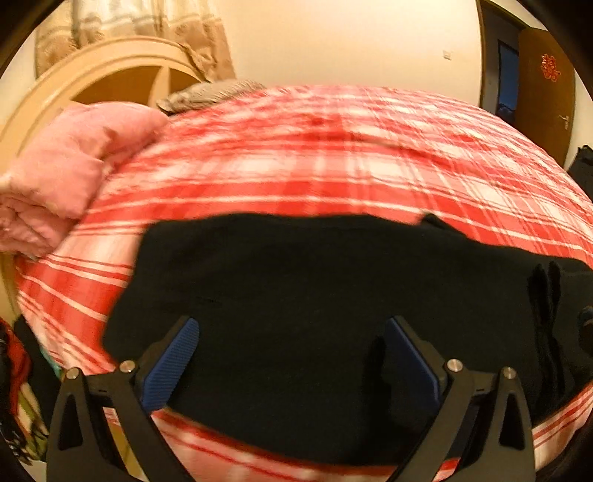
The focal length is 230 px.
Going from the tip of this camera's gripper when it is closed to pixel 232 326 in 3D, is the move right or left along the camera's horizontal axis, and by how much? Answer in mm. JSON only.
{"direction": "left", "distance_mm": 33}

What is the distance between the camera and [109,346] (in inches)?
4.61

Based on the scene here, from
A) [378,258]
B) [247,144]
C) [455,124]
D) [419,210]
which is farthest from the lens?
[455,124]

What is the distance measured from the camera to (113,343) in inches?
4.67

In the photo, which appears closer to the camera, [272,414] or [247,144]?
[272,414]

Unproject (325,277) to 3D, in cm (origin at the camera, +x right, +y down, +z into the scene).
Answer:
(2.1, 1.4, 13.5)

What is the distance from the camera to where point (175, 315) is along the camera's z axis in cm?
13.3

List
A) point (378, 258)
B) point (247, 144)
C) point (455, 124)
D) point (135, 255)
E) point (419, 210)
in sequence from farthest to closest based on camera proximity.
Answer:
point (455, 124) → point (247, 144) → point (419, 210) → point (135, 255) → point (378, 258)

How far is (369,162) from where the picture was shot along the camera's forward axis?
0.872ft

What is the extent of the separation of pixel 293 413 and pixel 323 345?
0.131ft

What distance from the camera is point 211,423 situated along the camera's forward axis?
89 mm

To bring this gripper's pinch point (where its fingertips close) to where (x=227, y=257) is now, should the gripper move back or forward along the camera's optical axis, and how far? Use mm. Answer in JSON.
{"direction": "forward", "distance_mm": 21}

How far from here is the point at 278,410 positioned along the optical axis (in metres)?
0.091

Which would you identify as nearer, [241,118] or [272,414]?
[272,414]

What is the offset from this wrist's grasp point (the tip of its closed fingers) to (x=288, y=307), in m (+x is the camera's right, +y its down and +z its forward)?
(-0.001, -0.004, -0.003)

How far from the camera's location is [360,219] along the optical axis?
5.95 inches

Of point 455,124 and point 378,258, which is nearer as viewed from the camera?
point 378,258

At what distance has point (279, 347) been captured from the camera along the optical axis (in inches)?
4.47

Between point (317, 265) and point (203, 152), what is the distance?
0.340 meters

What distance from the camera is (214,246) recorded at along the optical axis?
15.7 cm

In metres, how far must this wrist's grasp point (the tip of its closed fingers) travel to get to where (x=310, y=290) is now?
0.018

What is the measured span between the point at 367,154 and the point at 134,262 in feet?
1.017

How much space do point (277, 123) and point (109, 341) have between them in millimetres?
485

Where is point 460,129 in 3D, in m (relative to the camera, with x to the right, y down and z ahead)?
(0.452, -0.327, 0.407)

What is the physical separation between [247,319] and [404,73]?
2.329 meters

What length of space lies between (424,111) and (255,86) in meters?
1.035

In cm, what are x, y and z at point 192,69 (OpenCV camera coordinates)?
(-59.2, -111.8, 94.7)
